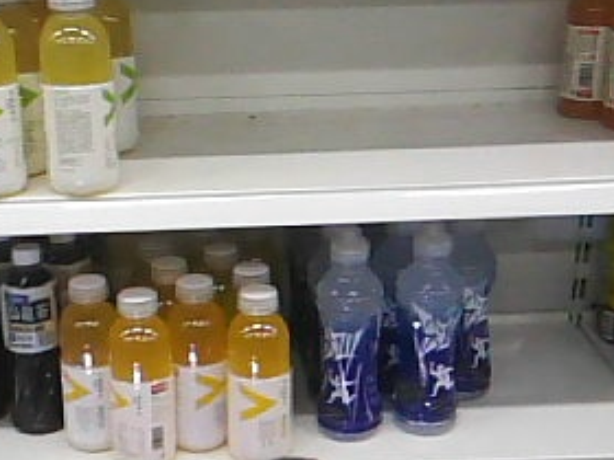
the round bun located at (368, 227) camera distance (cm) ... not in frame
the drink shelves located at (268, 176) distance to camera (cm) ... 106.8
